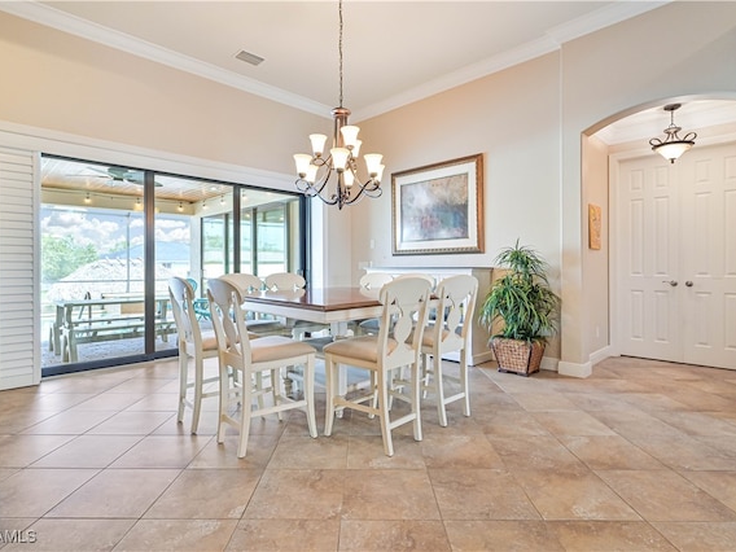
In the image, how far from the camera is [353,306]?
2.30 meters

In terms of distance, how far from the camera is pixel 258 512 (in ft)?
5.24

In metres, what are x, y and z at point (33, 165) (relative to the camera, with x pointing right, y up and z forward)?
(-2.98, 0.99, 3.30)

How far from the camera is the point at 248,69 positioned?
14.2 ft

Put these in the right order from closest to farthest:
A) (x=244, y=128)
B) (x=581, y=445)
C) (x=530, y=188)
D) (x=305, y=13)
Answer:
(x=581, y=445) < (x=305, y=13) < (x=530, y=188) < (x=244, y=128)

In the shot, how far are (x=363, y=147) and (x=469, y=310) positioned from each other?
374cm

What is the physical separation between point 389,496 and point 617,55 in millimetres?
3981

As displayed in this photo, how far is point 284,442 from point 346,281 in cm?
363

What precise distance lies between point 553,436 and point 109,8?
4838mm

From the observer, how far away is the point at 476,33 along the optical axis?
365 cm

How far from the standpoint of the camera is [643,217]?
4444 millimetres

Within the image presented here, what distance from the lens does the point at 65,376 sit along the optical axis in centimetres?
356

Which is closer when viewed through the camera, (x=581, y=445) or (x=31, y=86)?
(x=581, y=445)

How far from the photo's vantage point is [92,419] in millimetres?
2580

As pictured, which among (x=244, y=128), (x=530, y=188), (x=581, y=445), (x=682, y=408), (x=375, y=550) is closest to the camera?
(x=375, y=550)

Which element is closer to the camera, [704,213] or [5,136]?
[5,136]

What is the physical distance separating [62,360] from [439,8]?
482 cm

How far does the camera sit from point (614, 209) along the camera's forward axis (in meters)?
4.54

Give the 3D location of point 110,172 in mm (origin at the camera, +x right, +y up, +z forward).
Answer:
(-2680, 1073, 3877)

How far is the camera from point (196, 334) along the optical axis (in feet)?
7.81

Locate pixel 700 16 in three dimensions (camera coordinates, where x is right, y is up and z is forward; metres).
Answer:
(2.54, 1.99, 2.93)

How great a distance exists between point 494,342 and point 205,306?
338 centimetres
